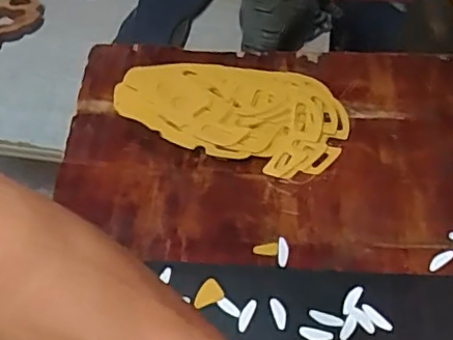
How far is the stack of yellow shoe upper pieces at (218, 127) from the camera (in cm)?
69.1
